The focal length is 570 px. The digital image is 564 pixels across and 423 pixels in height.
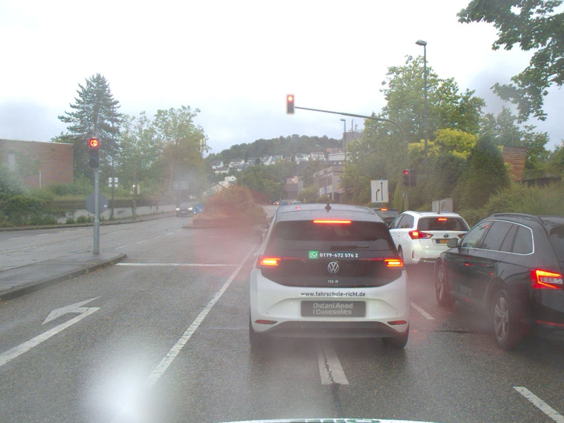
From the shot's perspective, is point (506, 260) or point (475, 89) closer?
point (506, 260)

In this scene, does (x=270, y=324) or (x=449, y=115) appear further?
(x=449, y=115)

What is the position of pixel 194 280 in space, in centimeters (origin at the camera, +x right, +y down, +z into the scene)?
(-182, 138, 1201)

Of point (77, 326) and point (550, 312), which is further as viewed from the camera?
point (77, 326)

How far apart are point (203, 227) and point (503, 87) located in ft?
74.2

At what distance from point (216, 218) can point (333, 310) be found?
31.0m

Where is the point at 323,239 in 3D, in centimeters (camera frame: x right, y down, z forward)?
(43, 27, 581)

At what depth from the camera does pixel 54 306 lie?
8837 mm

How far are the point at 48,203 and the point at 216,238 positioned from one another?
22.6 metres

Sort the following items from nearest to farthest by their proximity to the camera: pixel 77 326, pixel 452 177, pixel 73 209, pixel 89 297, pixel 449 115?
pixel 77 326 < pixel 89 297 < pixel 452 177 < pixel 73 209 < pixel 449 115

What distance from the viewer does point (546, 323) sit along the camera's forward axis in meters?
5.46

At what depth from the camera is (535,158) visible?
73712mm

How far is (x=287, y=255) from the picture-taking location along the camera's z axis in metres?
5.80

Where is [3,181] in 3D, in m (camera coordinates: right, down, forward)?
(-19.93, -2.07, 41.68)

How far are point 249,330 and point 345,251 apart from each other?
1.24 metres

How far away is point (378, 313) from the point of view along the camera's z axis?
5.70 metres

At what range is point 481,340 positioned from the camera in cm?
645

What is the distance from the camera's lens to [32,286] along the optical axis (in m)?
10.1

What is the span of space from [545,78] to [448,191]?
1409 cm

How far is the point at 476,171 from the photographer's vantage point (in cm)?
2580

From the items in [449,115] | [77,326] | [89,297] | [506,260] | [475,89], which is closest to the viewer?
[506,260]

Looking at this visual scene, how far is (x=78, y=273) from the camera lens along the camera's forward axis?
40.3ft

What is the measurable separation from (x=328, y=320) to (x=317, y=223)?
935mm
